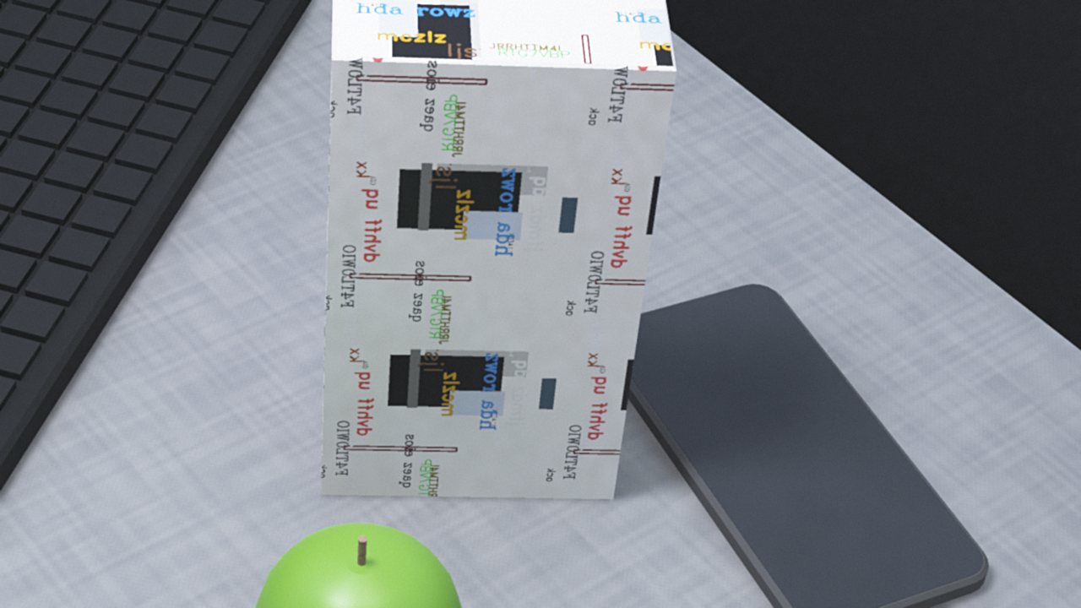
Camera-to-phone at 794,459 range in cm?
78.9

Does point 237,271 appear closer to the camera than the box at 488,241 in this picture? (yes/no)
No.

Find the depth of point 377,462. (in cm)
76.2

